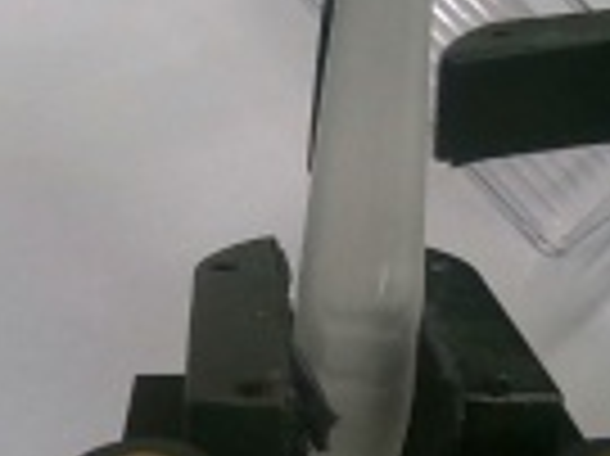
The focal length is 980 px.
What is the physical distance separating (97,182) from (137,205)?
0.043ft

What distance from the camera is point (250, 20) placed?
334 mm

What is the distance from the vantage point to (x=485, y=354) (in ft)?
0.29

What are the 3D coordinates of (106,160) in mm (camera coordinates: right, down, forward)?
(-58, -19, 282)

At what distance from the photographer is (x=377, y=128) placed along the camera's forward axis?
0.325 ft

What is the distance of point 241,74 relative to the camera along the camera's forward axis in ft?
1.05

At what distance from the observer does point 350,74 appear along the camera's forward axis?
10.3 cm

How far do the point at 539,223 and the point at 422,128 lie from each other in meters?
0.25

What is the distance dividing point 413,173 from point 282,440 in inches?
1.22

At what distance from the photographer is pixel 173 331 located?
262mm

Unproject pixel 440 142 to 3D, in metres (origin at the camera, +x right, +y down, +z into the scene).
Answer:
(0.023, -0.015, 0.175)

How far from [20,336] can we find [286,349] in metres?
0.17

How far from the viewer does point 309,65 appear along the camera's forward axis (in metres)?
0.34

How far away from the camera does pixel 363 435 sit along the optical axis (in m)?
0.09

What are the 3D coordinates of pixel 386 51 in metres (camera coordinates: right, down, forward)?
(0.008, -0.018, 0.105)

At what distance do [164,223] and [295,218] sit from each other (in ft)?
0.14

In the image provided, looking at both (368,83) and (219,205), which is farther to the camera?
(219,205)

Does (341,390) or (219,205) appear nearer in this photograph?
(341,390)

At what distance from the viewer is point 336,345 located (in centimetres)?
8.7

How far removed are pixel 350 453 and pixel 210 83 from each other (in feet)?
0.78
